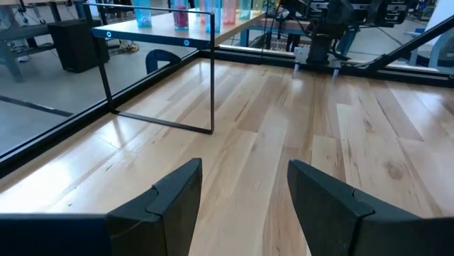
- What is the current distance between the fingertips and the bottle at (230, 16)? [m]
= 0.40
